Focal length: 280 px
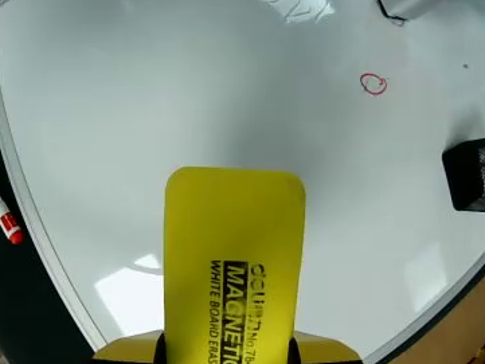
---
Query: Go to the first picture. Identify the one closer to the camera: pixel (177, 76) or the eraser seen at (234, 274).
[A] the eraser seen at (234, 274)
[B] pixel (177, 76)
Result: [A] the eraser seen at (234, 274)
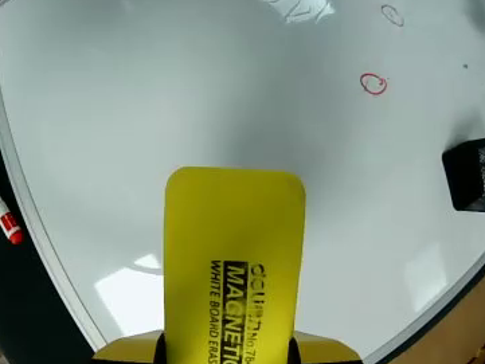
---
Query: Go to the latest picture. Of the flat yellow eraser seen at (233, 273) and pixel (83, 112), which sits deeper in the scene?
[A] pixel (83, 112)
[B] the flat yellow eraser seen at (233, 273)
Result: [A] pixel (83, 112)
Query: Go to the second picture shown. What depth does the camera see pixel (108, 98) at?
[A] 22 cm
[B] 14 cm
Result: [A] 22 cm
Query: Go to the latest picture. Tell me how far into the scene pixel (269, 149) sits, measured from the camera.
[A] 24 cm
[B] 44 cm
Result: [A] 24 cm
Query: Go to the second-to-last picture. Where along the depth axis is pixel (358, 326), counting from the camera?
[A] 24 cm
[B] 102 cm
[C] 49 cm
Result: [A] 24 cm
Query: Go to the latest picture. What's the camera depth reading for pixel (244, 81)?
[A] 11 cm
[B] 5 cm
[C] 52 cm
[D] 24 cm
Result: [D] 24 cm
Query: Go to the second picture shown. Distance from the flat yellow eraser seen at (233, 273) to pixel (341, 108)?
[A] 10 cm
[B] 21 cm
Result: [B] 21 cm
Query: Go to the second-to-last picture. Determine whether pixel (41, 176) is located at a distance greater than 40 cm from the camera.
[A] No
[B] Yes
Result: [A] No
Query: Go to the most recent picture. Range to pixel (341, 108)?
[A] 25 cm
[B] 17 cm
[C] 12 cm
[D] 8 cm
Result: [A] 25 cm
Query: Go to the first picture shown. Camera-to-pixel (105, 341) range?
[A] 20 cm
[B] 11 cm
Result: [A] 20 cm
